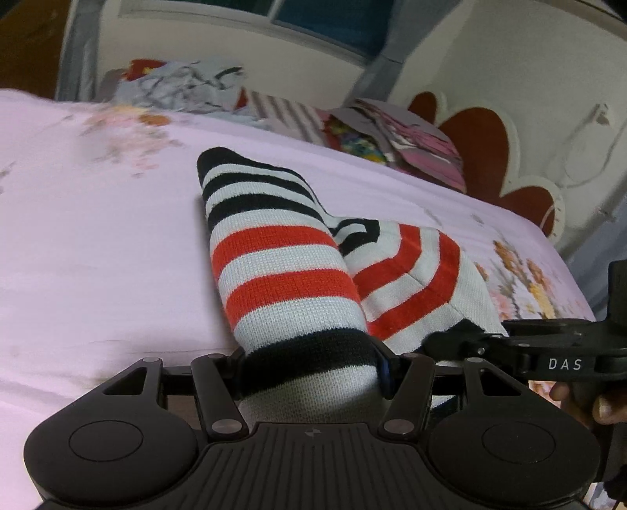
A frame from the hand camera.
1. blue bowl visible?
Nope
2. What's the z-distance of the pink floral bed sheet near (98, 243) from the camera? Use centimeters.
About 20.6 cm
